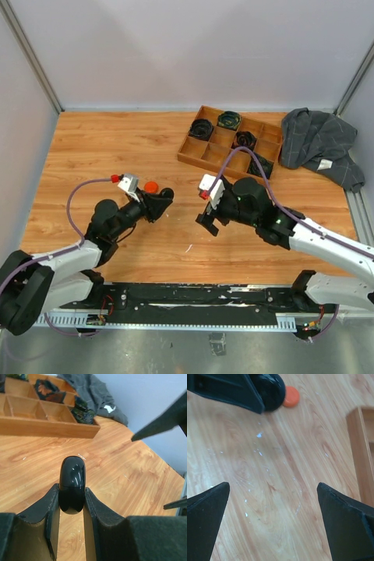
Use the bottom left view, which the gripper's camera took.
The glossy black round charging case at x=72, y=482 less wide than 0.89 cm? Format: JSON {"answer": false}
